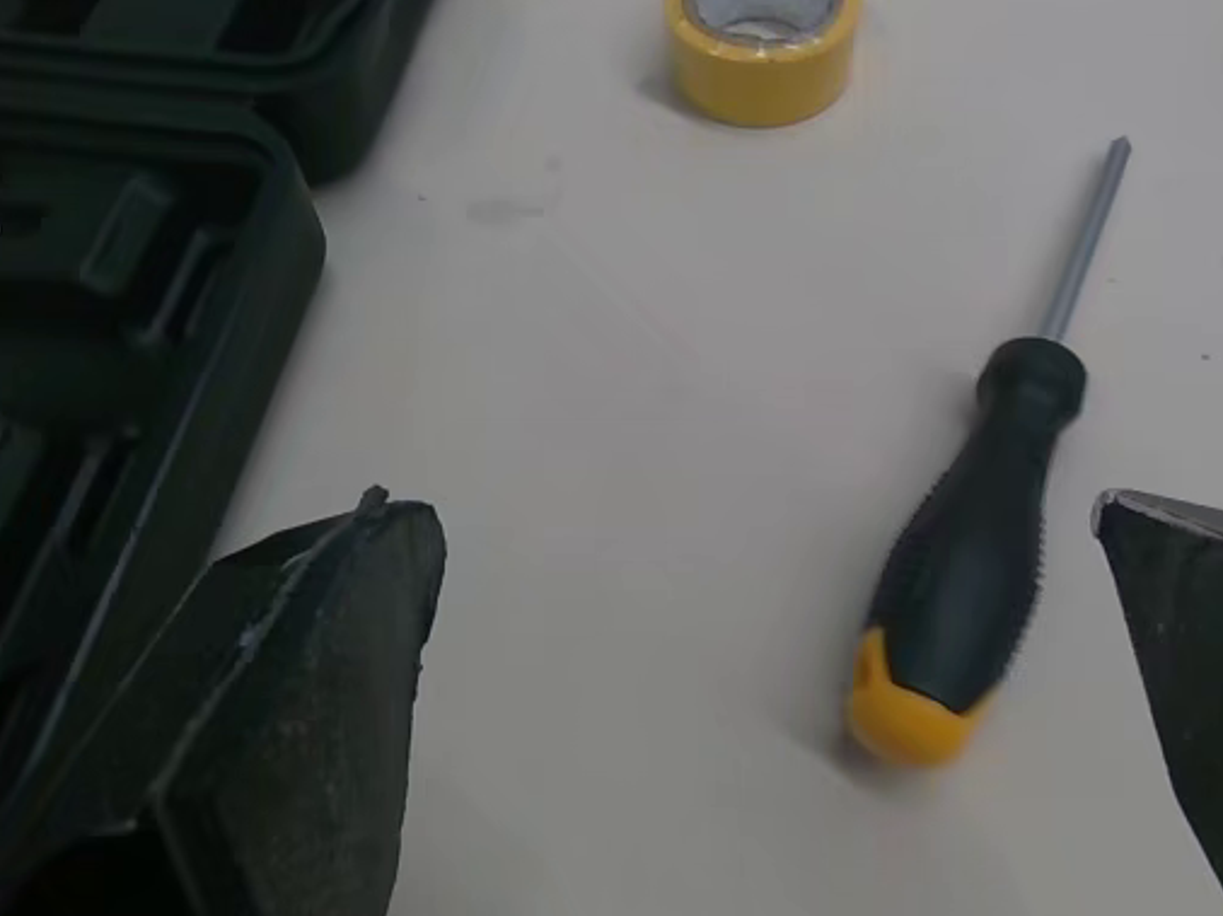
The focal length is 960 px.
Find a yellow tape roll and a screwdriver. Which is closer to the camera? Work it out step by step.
Yellow tape roll: at (760, 3), depth ≈ 24.0 cm
Screwdriver: at (953, 598), depth ≈ 15.3 cm
Depths: 15.3 < 24.0
Closer to the camera: screwdriver
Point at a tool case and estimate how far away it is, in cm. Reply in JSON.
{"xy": [136, 124], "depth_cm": 19.7}
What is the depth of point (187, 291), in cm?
19.4
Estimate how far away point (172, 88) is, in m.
0.202
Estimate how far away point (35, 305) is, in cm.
18.8
